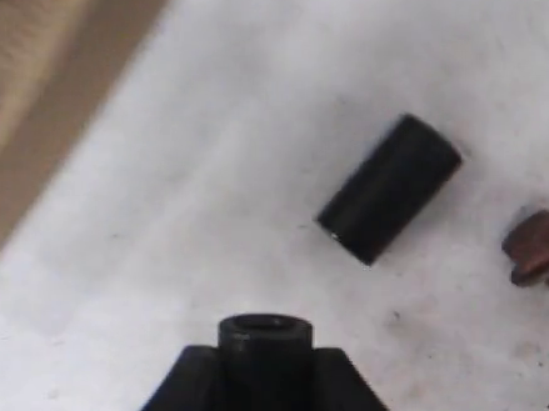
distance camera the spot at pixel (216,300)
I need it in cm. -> Looks like 16.9 centimeters.
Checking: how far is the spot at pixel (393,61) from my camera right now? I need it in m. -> Looks like 0.157 meters.
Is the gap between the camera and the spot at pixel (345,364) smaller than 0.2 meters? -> Yes.
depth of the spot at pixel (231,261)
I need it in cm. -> 16.8 centimeters.
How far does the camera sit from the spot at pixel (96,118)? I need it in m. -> It's roughly 0.165 meters from the lens.
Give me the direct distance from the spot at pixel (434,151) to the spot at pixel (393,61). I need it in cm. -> Around 2.8 centimeters.
